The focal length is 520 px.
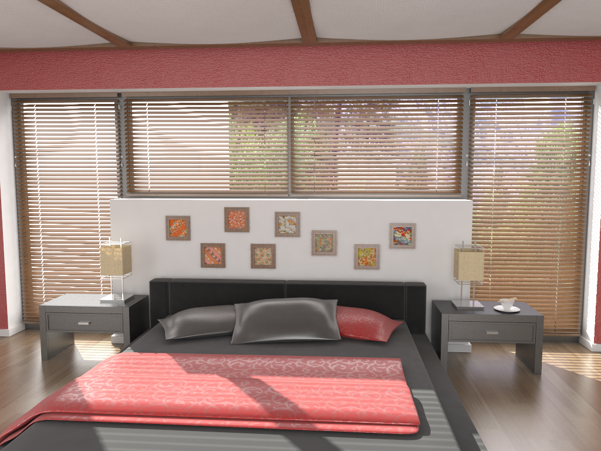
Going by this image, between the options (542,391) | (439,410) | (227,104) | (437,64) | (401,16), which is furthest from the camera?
(227,104)

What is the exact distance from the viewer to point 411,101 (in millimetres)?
4256

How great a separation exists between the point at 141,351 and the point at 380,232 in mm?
1973

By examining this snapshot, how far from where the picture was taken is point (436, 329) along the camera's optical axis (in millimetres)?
3856

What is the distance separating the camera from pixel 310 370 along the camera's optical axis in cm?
284

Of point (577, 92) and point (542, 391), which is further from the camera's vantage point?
point (577, 92)

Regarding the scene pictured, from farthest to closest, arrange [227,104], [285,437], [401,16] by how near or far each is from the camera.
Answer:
[227,104] > [401,16] > [285,437]

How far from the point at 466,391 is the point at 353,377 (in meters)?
1.06

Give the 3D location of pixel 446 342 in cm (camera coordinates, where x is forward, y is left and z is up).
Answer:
(369, -104, -83)

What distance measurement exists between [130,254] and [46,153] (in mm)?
1301

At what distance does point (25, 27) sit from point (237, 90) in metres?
1.61

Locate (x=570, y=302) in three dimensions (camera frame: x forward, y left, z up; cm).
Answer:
(431, -223, -63)

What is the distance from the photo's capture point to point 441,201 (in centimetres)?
404

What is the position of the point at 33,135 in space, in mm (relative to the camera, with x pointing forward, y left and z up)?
(4526, 2325, 783)

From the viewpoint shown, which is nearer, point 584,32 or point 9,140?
point 584,32

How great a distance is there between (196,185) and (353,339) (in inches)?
76.6

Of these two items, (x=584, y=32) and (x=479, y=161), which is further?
(x=479, y=161)

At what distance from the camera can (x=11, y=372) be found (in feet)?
12.1

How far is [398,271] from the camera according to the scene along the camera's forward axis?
4118mm

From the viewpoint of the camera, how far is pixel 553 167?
427 centimetres

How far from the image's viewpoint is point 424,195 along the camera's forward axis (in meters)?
4.30

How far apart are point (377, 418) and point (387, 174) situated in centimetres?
246

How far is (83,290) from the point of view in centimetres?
463
